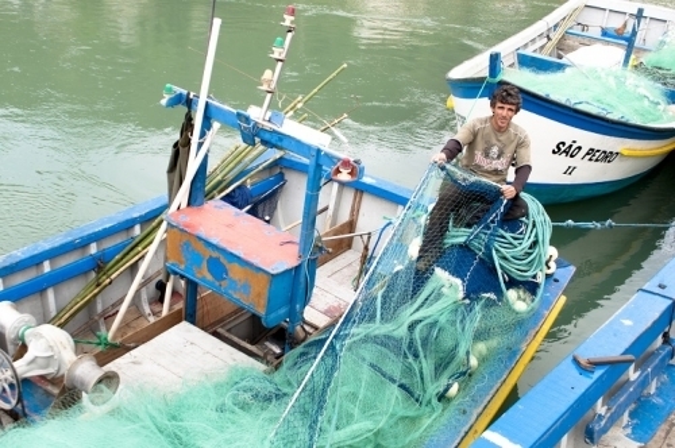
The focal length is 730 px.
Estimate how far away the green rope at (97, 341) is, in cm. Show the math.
Opposite edges: (74, 339), (120, 343)
Actual span ≈ 25.5 cm
Span in pixels = √((120 - 74)² + (343 - 339)²) = 46 px
Distance from the camera = focal length × actual span / span in pixels = 730 × 25.5 / 46 = 404.7 cm
